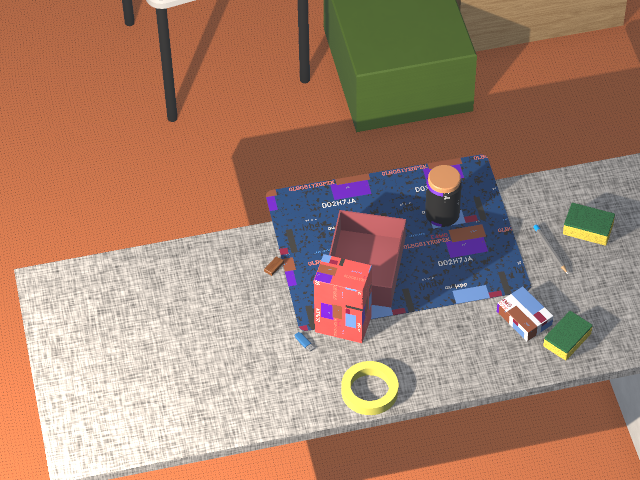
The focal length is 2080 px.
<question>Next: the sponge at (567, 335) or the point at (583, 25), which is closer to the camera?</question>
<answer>sponge at (567, 335)</answer>
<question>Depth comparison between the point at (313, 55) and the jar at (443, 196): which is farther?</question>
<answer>point at (313, 55)</answer>
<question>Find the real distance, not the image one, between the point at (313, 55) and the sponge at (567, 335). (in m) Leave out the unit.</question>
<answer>1.85</answer>
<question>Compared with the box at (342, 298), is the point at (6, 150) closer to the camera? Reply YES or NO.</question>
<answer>NO</answer>
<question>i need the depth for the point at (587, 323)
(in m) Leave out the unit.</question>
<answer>4.10</answer>
